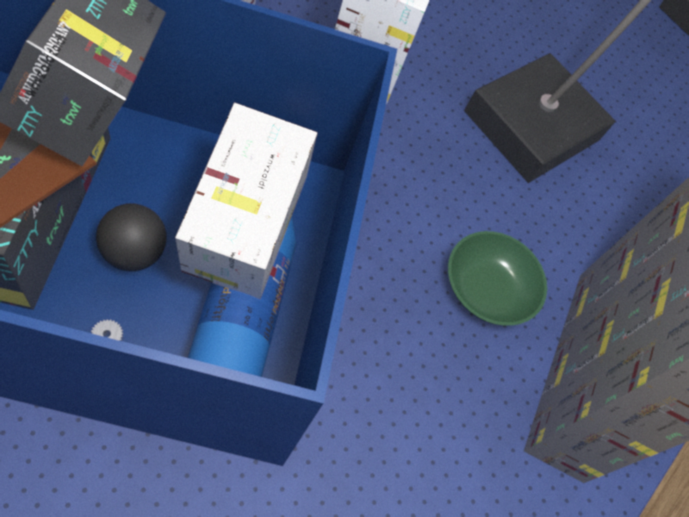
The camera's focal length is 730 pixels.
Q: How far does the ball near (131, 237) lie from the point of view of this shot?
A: The estimated depth of the ball near (131, 237) from the camera is 58.4 centimetres.
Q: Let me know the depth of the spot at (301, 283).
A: The range from the camera to the spot at (301, 283) is 65.8 centimetres.
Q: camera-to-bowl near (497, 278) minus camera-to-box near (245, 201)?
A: The extra depth of the bowl near (497, 278) over the box near (245, 201) is 18.3 centimetres.
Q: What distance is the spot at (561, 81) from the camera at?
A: Measured from the camera, the spot at (561, 81) is 80.2 centimetres away.
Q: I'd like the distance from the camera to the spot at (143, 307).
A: As far as I can tell, the spot at (143, 307) is 61.5 centimetres from the camera.
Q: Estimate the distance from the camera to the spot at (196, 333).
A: The depth at the spot at (196, 333) is 57.2 centimetres.
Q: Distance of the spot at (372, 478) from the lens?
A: The depth at the spot at (372, 478) is 59.3 centimetres.
